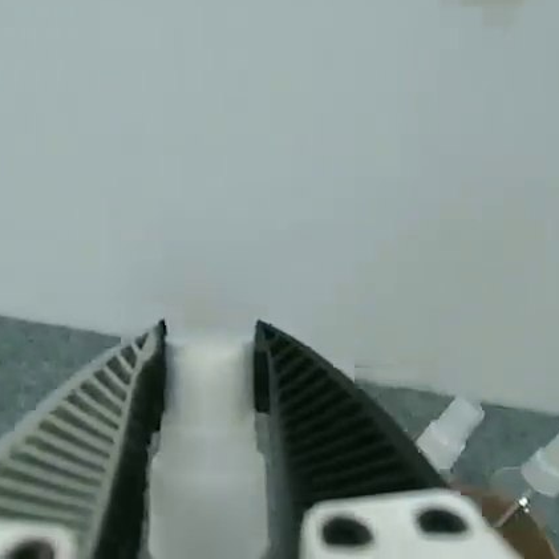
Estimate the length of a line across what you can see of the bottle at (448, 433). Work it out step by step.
True size ≈ 2.2 cm
Endpoints: (431, 424), (465, 443)
Size in pixels = √((465 - 431)² + (443 - 424)²) = 39 px
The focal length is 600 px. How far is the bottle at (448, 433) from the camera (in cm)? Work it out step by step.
Depth = focal length · true size / size in pixels = 600 · 2.2 / 39 = 33.8 cm
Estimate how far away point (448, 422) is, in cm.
34.7
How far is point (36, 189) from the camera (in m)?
0.461
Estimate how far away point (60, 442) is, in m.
0.089
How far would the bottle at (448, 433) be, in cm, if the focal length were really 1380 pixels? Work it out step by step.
Depth = focal length · true size / size in pixels = 1380 · 2.2 / 39 = 77.8 cm
